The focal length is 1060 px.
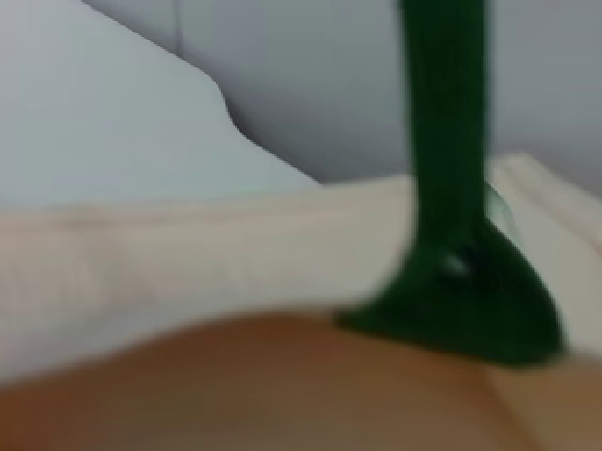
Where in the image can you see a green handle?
(441, 39)

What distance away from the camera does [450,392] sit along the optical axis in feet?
1.260

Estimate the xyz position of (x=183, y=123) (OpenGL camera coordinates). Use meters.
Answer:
(-0.059, 0.051, -0.527)

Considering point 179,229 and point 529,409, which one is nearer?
point 529,409

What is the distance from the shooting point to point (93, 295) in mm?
406

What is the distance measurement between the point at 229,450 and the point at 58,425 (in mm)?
59

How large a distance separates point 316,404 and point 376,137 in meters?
0.164

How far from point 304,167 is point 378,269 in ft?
0.476

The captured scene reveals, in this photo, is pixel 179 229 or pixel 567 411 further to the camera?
pixel 179 229

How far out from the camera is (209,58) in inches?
22.38

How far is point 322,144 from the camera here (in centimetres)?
53.1

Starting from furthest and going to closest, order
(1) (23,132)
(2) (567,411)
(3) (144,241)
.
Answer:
1. (1) (23,132)
2. (3) (144,241)
3. (2) (567,411)

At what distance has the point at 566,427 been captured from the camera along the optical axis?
36.3 centimetres

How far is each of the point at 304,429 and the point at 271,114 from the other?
0.733ft

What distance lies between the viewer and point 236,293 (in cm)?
40.6

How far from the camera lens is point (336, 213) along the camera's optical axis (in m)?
0.439

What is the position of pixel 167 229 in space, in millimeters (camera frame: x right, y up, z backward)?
(-55, -2, -438)

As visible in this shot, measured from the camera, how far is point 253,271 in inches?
16.40
